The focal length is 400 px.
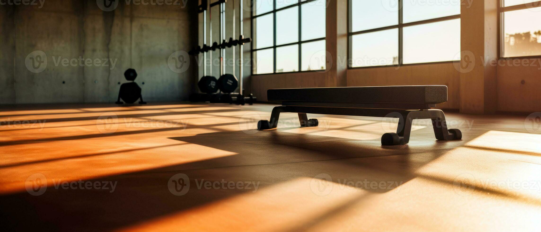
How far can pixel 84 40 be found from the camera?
1064 cm

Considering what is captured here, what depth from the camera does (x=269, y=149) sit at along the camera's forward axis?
2246mm

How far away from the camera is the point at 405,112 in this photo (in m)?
2.48

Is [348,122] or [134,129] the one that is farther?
[348,122]

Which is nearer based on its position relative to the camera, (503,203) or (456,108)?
(503,203)

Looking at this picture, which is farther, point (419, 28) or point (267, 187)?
point (419, 28)

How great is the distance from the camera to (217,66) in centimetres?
1171

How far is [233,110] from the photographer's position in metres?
6.50

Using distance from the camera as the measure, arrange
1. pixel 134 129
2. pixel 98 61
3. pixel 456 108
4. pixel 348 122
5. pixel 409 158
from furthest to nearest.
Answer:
pixel 98 61 → pixel 456 108 → pixel 348 122 → pixel 134 129 → pixel 409 158

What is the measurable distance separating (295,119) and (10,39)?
28.0 ft

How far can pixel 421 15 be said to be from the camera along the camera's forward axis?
666 cm

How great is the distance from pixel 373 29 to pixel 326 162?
20.3 ft

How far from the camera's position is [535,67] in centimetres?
520

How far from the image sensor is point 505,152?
2160mm

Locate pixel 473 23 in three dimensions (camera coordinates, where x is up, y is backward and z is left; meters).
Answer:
(1.27, -5.50, -2.78)

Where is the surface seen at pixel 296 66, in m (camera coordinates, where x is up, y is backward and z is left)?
(1.19, -9.59, -0.62)

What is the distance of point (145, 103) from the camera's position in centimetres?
955

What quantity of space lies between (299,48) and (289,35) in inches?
20.4

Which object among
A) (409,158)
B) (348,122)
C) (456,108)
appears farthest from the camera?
(456,108)

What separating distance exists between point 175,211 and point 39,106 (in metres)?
8.67

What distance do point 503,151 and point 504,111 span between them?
391cm

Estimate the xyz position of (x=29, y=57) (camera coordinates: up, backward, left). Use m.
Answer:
(1.46, -9.95, 5.98)

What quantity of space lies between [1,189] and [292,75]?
8453mm
